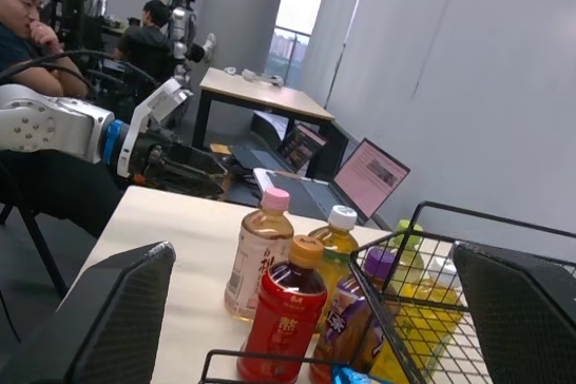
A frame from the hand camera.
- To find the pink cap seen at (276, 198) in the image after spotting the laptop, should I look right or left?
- left
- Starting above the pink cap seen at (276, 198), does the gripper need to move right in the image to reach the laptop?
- yes
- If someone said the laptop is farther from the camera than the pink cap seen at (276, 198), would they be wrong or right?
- right
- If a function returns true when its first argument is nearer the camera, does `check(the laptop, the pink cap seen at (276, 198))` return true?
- no
